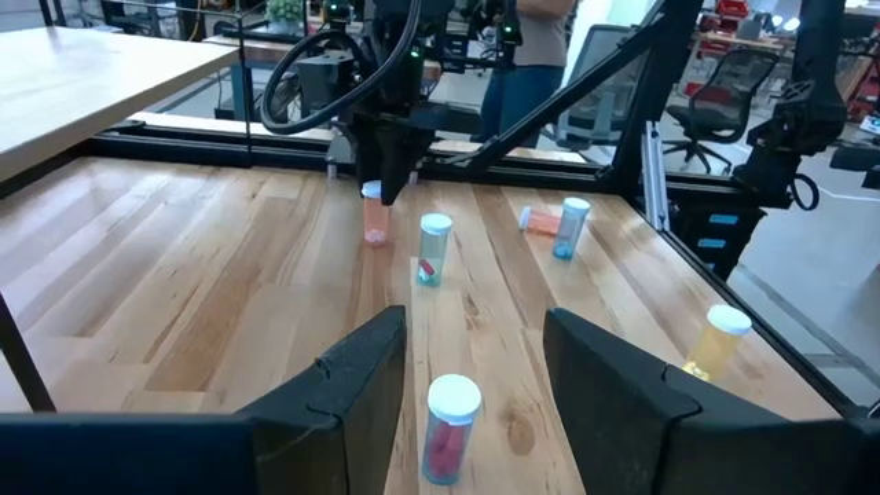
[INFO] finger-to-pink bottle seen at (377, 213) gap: 34 centimetres
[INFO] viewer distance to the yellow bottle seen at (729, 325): 31 centimetres
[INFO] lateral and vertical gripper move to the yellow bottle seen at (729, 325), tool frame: 19 centimetres to the right, then 10 centimetres down
